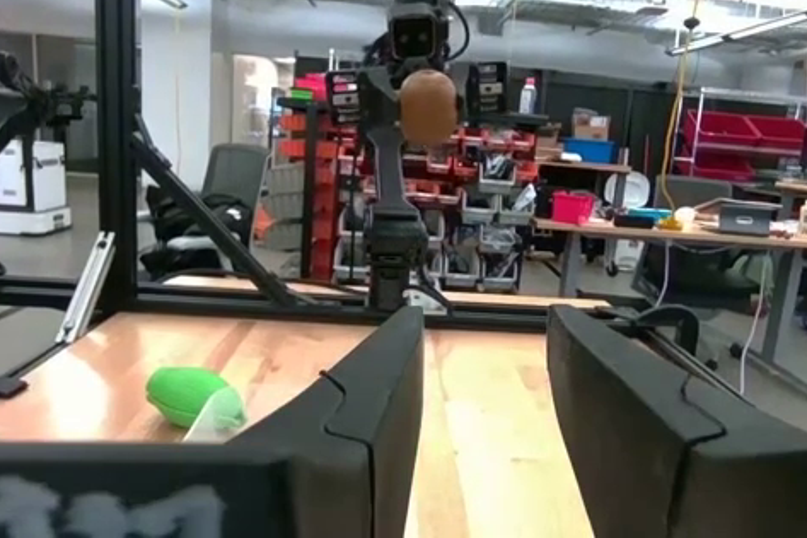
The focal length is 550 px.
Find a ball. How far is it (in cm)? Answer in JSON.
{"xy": [183, 386], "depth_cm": 46.1}
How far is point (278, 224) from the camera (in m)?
2.795
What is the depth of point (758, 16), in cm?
477.3
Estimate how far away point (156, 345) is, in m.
0.628
